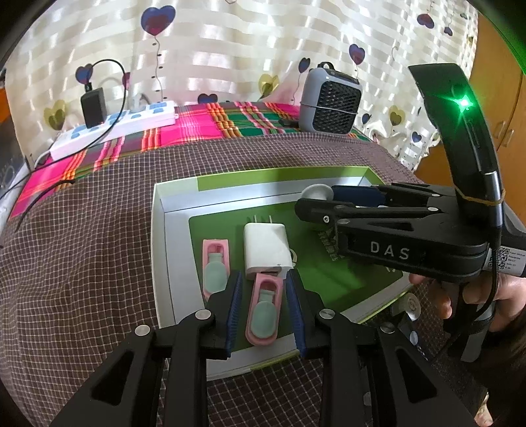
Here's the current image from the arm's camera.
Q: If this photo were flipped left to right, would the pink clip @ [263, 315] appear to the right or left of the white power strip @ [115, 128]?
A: Left.
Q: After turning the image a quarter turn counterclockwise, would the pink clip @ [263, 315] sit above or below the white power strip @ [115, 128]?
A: Above.
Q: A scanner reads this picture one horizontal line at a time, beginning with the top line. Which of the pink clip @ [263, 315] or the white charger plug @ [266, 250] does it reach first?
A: The white charger plug.
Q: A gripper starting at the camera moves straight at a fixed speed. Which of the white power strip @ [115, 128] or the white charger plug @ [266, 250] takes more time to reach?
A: The white power strip.
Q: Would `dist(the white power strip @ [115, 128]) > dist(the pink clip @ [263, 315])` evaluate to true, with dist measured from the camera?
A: Yes.
